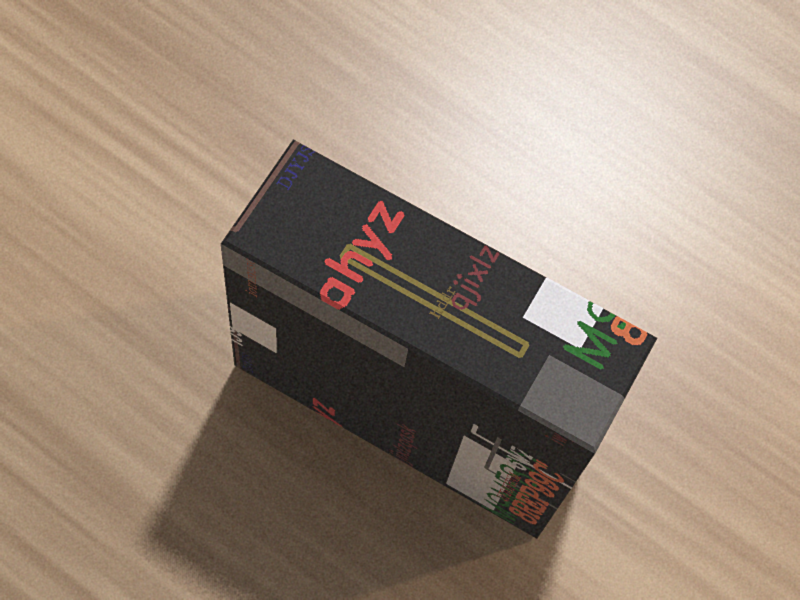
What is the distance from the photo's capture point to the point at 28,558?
326mm

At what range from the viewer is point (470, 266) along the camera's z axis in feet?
0.925

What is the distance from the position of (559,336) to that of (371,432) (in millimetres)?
70

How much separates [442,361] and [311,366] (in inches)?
1.95

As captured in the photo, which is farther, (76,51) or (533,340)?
(76,51)

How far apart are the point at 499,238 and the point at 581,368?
9.3 cm

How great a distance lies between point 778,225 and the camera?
1.216 feet

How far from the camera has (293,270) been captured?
0.916 feet

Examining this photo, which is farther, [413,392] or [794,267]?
[794,267]

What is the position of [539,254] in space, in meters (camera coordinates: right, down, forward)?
(0.035, -0.011, 0.363)

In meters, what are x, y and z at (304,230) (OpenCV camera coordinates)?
(-0.019, -0.014, 0.282)

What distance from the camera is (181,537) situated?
0.330 metres

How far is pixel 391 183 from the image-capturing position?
36.8 cm

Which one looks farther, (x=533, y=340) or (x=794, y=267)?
(x=794, y=267)

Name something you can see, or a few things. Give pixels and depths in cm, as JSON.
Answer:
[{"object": "box", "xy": [424, 338], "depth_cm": 27.6}]

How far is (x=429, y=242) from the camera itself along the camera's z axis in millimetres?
283

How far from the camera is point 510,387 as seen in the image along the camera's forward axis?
273 millimetres
